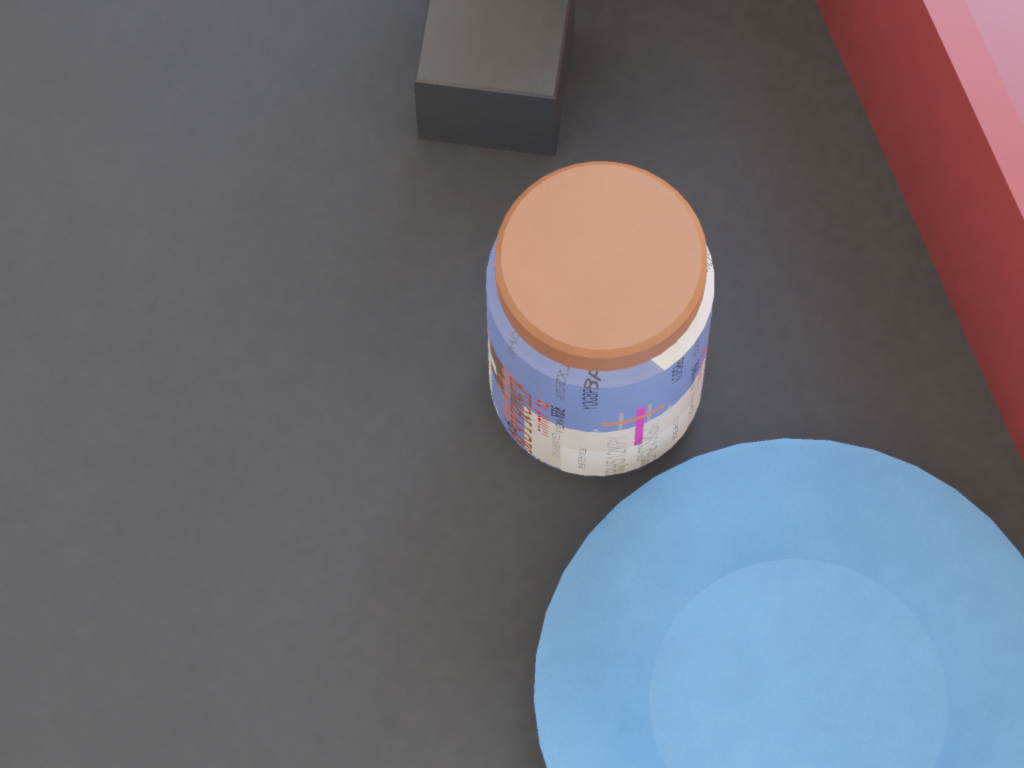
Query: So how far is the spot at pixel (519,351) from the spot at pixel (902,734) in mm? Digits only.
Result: 177
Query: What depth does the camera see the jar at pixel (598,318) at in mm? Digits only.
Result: 1073
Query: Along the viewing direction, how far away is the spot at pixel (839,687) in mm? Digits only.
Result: 1138
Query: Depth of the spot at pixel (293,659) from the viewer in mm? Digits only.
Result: 1147
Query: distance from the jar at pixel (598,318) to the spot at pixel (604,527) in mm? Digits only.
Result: 97
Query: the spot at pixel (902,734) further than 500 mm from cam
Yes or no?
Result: yes
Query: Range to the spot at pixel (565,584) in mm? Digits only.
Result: 1137
